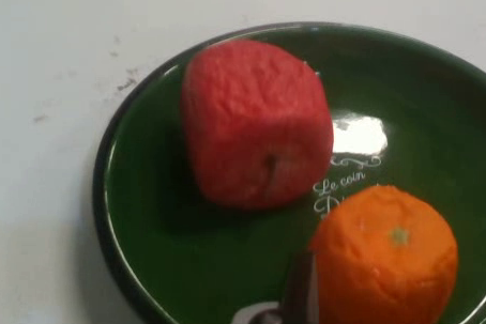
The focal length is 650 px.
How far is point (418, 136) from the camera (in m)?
0.363
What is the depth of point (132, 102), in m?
0.309
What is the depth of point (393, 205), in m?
0.264
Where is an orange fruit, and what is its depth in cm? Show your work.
Position in the image: (384, 264)
Edge pixels: (310, 246), (453, 288)
Size in the image = sqrt((453 - 310)**2 + (288 - 246)**2) = 149 px
Physical size ~ 6.1 cm
Depth = focal length * physical size / size in the image = 650 * 6.1 / 149 = 26.6 cm
